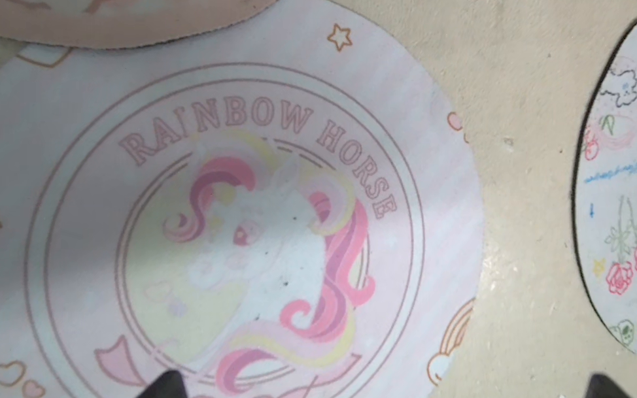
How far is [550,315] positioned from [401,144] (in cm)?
10.5

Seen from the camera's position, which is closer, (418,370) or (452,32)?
(452,32)

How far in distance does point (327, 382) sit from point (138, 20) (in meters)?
0.13

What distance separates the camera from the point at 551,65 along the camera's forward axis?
0.537ft

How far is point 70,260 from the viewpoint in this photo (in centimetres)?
15.2

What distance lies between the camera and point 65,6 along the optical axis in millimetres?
134

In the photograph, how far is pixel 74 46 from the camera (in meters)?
0.14

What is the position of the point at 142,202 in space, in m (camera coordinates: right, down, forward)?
(-0.052, 0.000, 0.151)

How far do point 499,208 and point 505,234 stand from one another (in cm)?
1.2

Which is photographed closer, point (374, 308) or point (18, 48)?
point (18, 48)

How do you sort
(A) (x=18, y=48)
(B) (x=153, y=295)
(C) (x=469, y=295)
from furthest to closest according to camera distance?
(C) (x=469, y=295) → (B) (x=153, y=295) → (A) (x=18, y=48)

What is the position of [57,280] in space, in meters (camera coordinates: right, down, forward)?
(-0.075, 0.022, 0.152)

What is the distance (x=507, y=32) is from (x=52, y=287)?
17.4cm

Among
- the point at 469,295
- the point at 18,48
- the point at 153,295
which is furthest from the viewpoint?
the point at 469,295

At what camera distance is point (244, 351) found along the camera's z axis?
0.549 feet

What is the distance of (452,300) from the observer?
177mm

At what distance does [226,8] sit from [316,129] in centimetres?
4.5

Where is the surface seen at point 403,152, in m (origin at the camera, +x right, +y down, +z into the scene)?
(0.033, -0.017, 0.161)

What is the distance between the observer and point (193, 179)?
0.497ft

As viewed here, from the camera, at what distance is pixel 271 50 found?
14.6 centimetres

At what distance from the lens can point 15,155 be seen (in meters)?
0.14

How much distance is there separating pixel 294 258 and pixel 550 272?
114 mm

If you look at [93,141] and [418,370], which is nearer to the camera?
[93,141]
